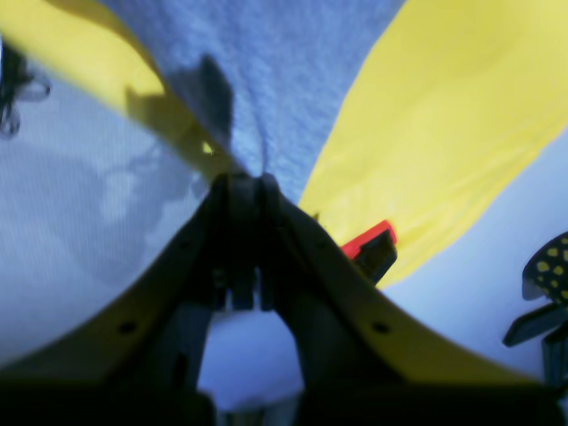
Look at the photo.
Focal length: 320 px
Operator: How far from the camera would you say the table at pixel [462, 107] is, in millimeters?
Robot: 246 millimeters
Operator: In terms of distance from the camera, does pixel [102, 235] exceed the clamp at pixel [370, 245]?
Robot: no
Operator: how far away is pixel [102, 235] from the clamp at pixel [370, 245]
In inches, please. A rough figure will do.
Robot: 8 inches
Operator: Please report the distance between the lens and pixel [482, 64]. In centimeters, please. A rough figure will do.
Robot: 23 centimeters
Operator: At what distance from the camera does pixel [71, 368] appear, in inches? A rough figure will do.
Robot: 2 inches
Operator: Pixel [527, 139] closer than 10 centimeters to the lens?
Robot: no
